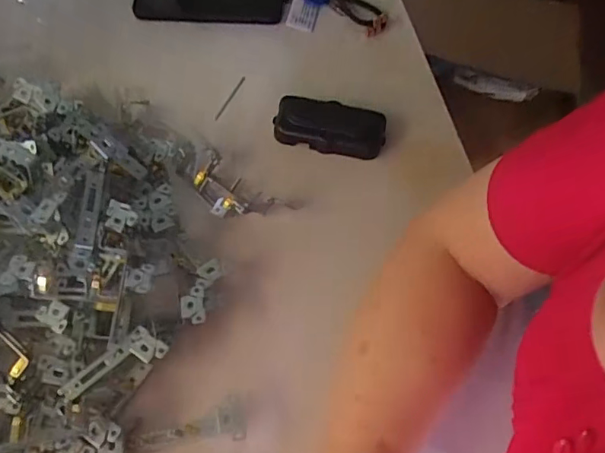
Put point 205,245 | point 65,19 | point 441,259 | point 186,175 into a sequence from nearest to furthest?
point 441,259
point 205,245
point 186,175
point 65,19

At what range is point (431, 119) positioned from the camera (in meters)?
0.52

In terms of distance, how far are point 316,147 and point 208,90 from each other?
0.732 ft

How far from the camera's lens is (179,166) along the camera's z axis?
0.49 meters

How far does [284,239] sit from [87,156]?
0.602 ft

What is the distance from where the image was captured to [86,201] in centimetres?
41.6

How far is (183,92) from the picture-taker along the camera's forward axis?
0.65m

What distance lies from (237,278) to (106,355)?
11.6 centimetres

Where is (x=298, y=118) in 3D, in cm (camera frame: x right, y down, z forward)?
(-0.4, -10.6, 49.4)

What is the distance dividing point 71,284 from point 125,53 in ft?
1.08

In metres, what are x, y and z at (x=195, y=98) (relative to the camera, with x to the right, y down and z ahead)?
(-0.139, -0.167, 0.658)

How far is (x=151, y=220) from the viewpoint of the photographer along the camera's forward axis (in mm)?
439

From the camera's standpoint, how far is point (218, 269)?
42.6 centimetres

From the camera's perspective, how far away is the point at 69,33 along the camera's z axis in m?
0.59

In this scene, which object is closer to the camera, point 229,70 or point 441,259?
point 441,259

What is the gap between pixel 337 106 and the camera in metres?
0.50

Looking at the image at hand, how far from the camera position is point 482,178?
37.7 centimetres

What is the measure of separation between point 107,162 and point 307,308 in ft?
0.70

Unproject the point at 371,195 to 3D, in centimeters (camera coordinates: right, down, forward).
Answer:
(6.6, -2.9, 48.4)

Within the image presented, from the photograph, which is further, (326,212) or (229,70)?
(229,70)

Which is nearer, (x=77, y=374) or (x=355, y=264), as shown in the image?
(x=77, y=374)

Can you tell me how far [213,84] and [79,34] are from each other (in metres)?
0.16

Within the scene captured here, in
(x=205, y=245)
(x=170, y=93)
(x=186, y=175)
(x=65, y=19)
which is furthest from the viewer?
(x=170, y=93)
